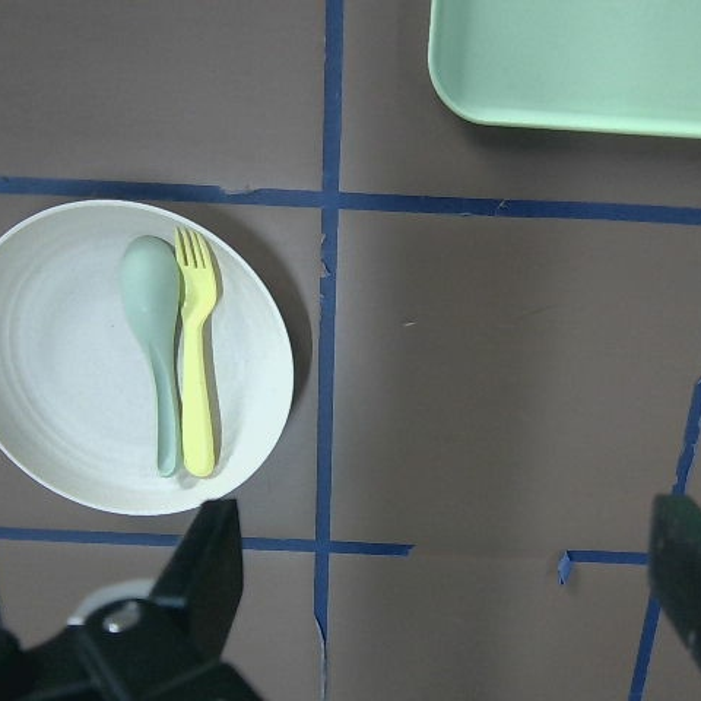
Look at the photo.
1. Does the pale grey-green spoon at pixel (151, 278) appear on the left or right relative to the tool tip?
left
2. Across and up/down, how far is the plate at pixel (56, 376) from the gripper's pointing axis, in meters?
0.234 m to the left, 0.036 m down
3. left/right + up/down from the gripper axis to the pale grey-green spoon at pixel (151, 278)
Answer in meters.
0.160 m to the left, 0.029 m up
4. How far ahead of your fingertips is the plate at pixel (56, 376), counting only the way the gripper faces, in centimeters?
around 27.1 cm
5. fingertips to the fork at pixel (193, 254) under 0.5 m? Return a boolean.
true
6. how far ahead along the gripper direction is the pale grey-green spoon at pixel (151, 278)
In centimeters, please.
around 25.0 cm
